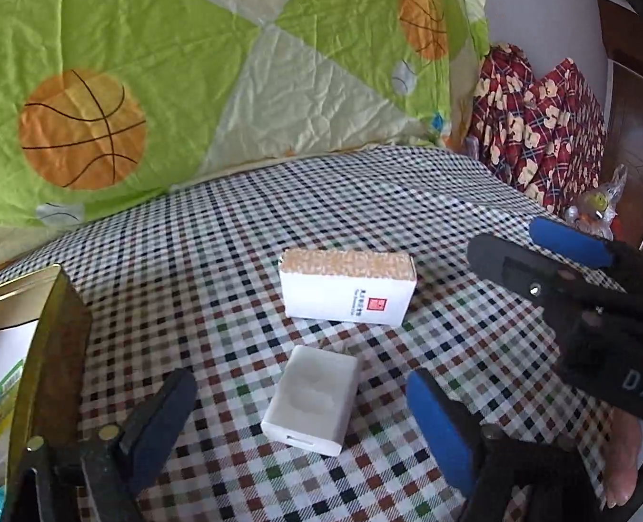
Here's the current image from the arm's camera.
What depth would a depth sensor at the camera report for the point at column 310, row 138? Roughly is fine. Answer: 40 cm
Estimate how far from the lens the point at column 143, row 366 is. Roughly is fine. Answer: 15 cm
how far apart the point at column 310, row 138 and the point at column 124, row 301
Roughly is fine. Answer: 33 cm
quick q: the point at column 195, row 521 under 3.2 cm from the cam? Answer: no
